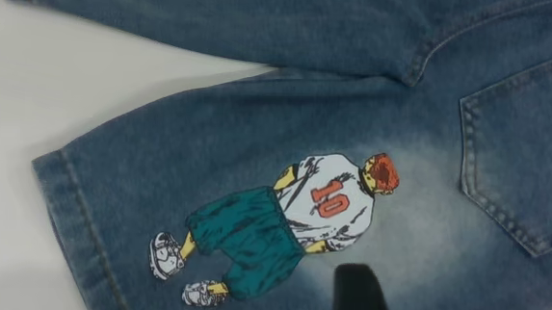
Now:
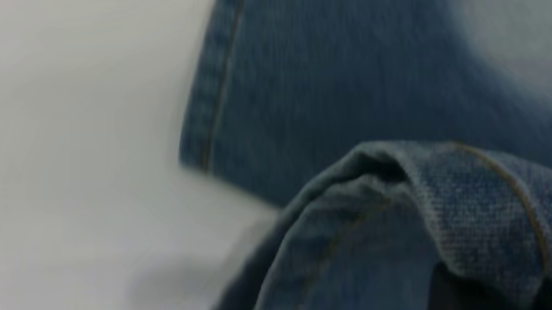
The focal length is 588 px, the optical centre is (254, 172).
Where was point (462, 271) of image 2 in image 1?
on the gripper
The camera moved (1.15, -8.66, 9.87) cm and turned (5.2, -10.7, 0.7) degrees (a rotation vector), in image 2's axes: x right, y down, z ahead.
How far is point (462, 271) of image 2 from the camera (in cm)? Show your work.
Match in image 1: it moves with the camera, so can't triangulate
Estimated depth: about 11.5 cm
